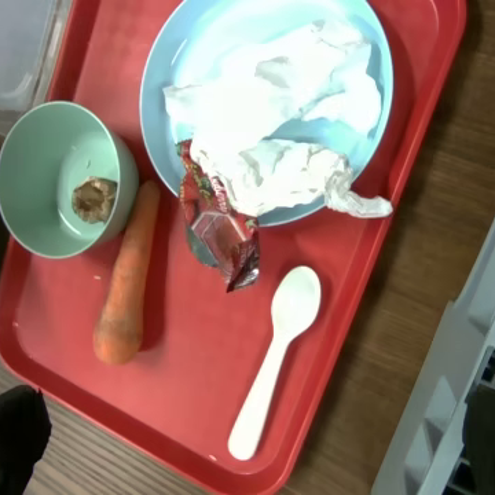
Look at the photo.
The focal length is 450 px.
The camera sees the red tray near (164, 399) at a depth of 367mm.
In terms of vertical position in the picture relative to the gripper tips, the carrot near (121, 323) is further up.
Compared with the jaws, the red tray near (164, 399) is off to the left.
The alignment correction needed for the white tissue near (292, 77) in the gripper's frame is 24mm to the right and 51mm up.
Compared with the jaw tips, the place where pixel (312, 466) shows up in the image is lower.
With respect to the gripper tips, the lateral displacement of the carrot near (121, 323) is 101mm to the left.
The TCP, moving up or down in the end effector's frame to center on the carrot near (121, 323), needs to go 123mm down.
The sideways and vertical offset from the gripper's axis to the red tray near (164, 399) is 74mm to the left and 196mm down.
